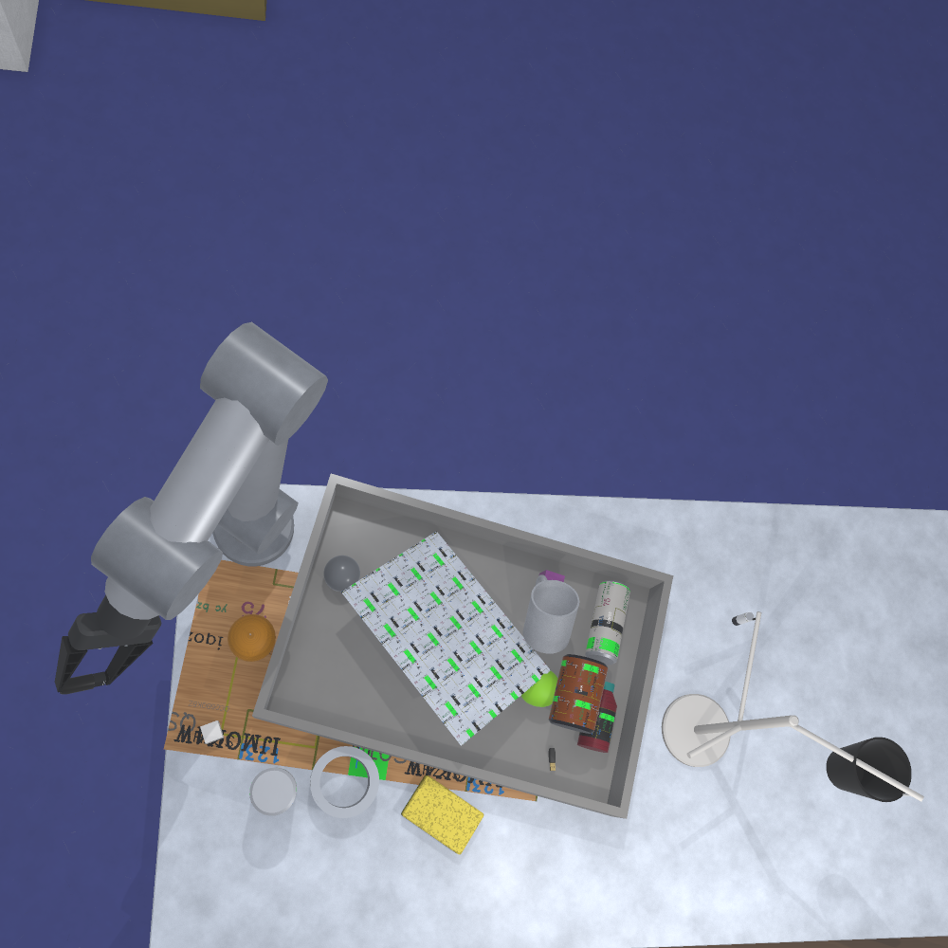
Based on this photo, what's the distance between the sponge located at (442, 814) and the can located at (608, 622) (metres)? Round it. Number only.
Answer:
0.4
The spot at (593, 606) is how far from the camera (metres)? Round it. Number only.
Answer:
1.7
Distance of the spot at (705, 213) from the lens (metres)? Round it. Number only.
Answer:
2.9
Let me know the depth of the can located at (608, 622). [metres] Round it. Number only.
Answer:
1.6
